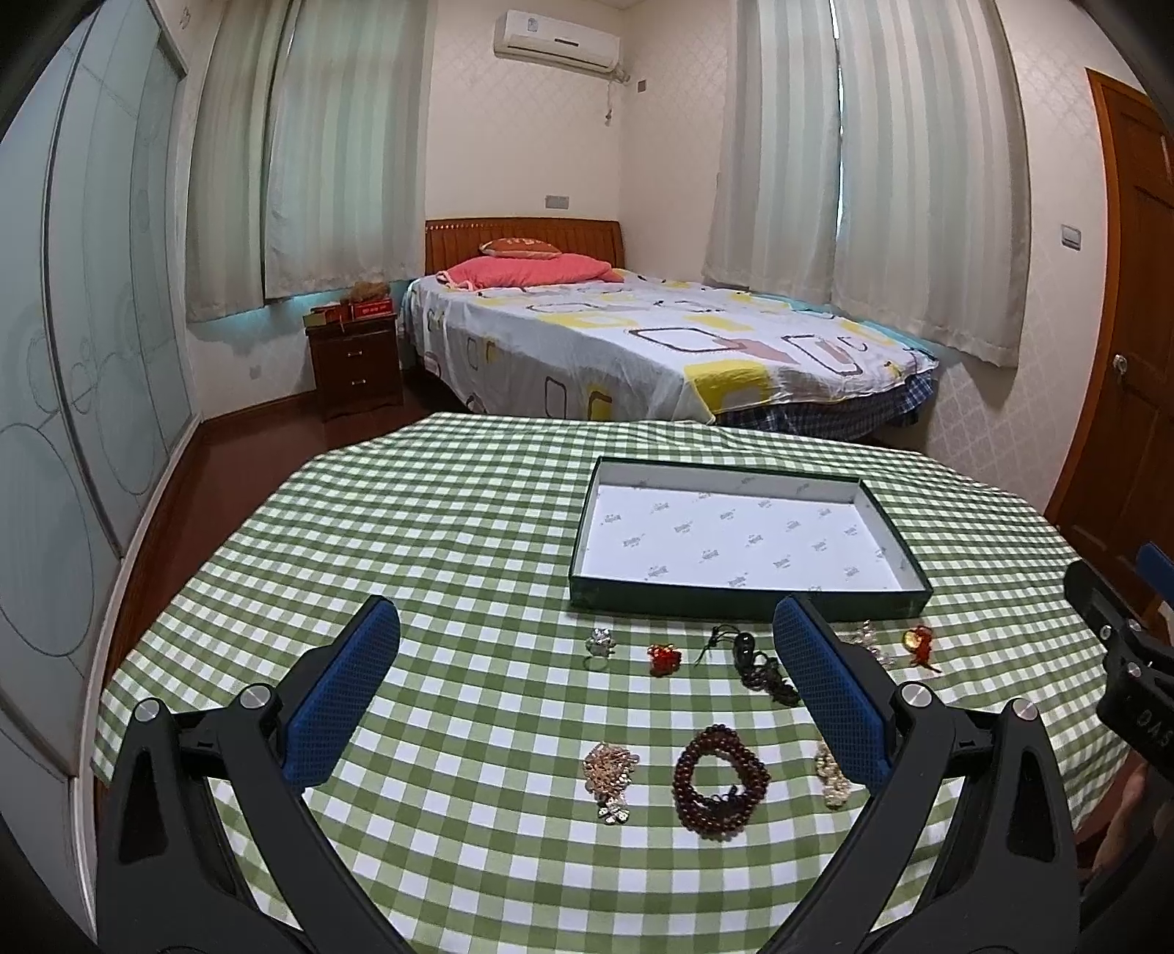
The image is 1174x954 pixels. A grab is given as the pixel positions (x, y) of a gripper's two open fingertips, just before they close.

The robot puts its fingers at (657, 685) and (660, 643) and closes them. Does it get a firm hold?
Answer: Yes

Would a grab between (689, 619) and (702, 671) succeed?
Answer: No

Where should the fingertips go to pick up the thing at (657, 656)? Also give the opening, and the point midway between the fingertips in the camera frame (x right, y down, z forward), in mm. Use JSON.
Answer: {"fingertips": [[662, 640], [666, 689]], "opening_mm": 45, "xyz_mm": [55, 135, 299]}

